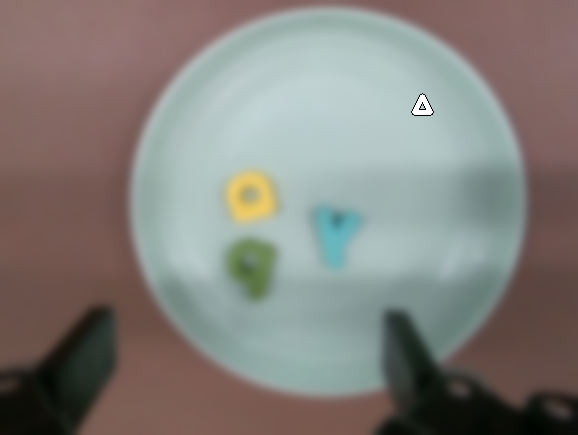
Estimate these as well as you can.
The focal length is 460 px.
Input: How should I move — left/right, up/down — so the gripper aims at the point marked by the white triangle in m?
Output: right: 0.084, up: 0.076
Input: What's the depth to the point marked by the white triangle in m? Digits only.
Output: 0.239
